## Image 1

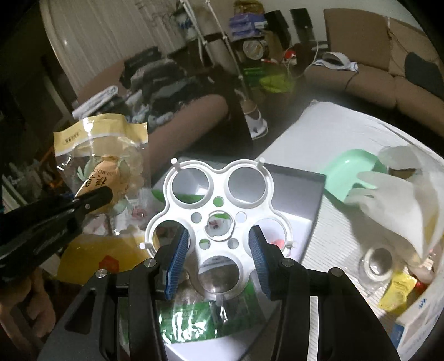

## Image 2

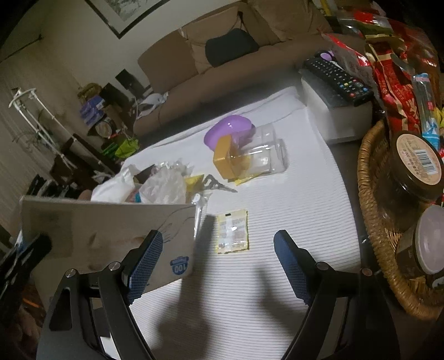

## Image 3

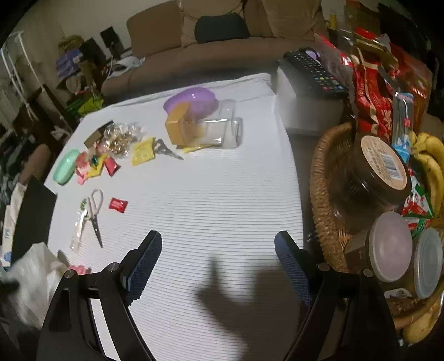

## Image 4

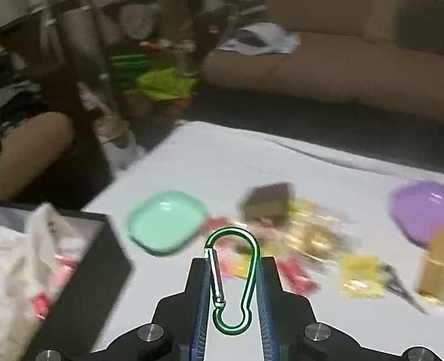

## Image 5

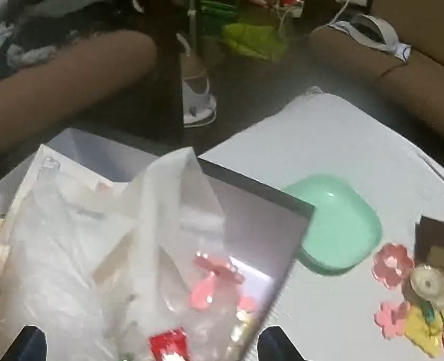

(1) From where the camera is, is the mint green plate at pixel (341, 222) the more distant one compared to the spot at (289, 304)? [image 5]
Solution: Yes.
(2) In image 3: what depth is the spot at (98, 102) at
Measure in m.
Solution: About 1.098 metres.
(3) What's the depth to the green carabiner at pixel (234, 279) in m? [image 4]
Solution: About 0.476 metres.
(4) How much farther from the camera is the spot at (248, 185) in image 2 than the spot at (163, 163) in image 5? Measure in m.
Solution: 0.078 metres.
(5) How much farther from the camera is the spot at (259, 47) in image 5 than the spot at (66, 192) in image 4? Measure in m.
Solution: 0.188 metres.
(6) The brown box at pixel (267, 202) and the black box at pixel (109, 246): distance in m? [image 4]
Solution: About 0.241 metres.
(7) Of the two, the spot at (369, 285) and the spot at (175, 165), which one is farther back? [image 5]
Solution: The spot at (369, 285).
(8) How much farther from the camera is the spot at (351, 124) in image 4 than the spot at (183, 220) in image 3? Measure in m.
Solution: 0.851 metres.
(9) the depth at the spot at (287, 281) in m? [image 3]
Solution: About 0.180 metres.
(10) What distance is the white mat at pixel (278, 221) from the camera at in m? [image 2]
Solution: About 0.265 metres.
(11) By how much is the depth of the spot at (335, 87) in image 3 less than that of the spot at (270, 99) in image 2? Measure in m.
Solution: 0.244 metres.
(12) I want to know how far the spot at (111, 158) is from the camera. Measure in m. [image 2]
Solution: About 1.620 metres.
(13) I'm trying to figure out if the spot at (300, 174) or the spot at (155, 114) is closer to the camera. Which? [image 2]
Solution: The spot at (300, 174).
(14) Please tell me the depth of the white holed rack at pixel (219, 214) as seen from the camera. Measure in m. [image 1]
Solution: About 0.135 metres.
